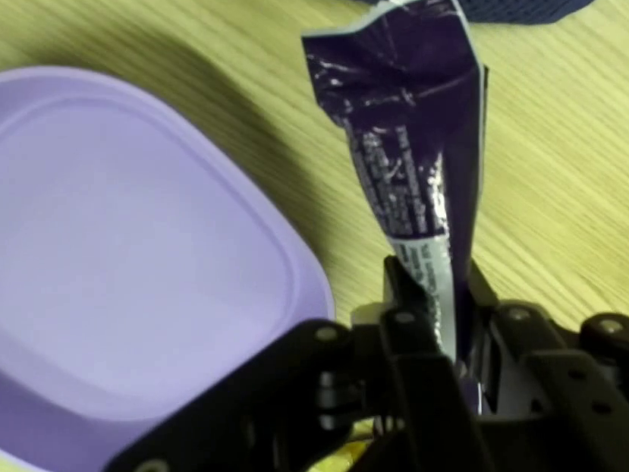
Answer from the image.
The distance between the lens and the surface at 520,67 is 0.226 m.
Looking through the camera, the purple-wrapped bar at 404,118 is about 0.131 m away.
The distance between the lens and the surface at 559,209 is 0.258 m.
The surface at 124,466 appears at a camera distance of 0.085 m.
